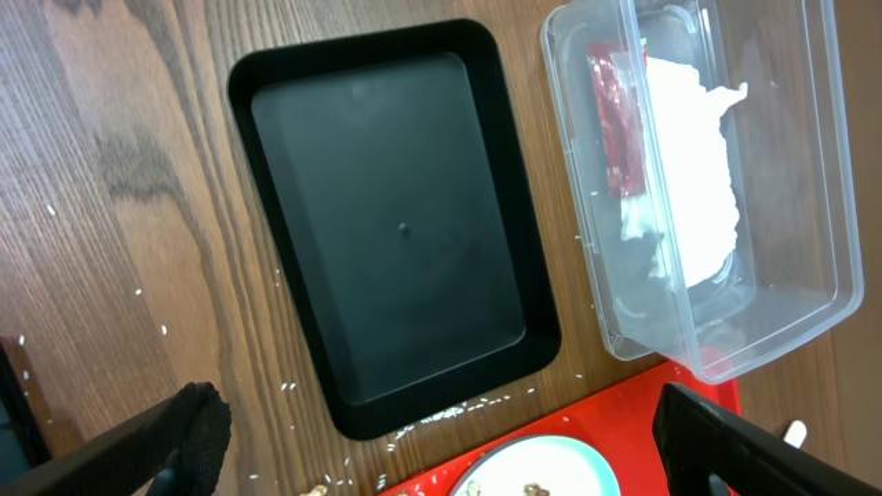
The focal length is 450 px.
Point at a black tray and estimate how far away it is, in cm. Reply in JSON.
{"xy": [375, 119], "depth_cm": 33.9}
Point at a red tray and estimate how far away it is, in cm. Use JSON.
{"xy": [608, 420], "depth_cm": 42.6}
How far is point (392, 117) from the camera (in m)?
0.343
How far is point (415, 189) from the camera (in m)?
0.352
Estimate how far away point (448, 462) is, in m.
0.378
